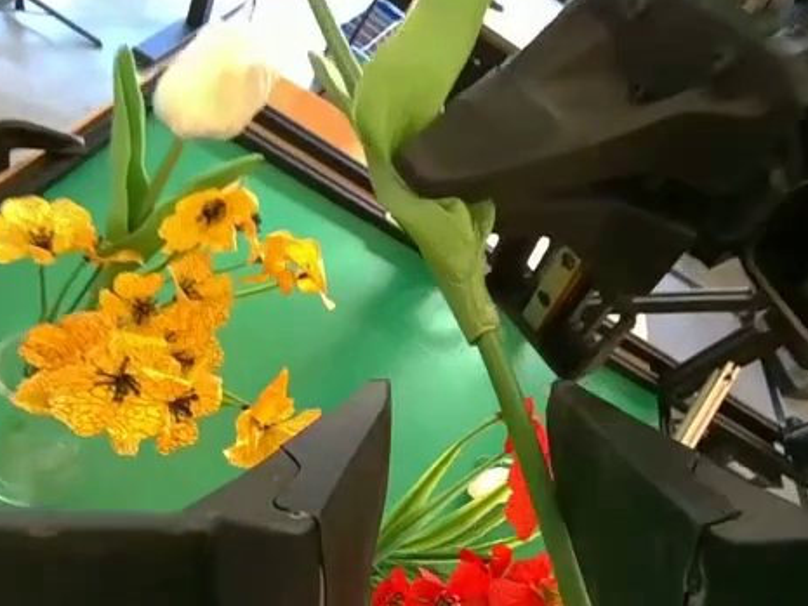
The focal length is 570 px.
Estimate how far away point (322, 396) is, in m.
0.515
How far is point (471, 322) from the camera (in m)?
0.107
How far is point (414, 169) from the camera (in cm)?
10.5
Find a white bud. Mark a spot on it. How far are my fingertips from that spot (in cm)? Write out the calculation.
Where the fingertips would meet: pixel (462, 397), depth ≈ 11.0 cm
White bud: pixel (214, 77), depth ≈ 18.6 cm
Forward = object depth − fingertip depth = 18.6 − 11.0 = 7.6 cm
Right of the fingertips ≈ -7.5 cm
Down from the fingertips ≈ -9.3 cm
Straight-line distance = √(forward² + right² + down²) = √(7.6² + (-7.5)² + (-9.3)²) = 14.2 cm
